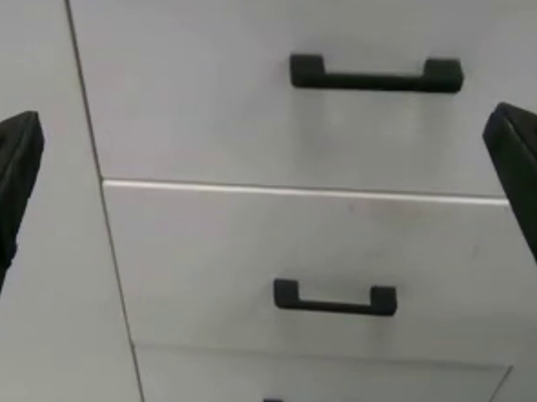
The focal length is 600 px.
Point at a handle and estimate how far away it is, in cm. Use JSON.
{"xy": [439, 80], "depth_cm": 35.0}
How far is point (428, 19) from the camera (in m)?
0.344
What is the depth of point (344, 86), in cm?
35.4
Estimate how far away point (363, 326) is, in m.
0.532
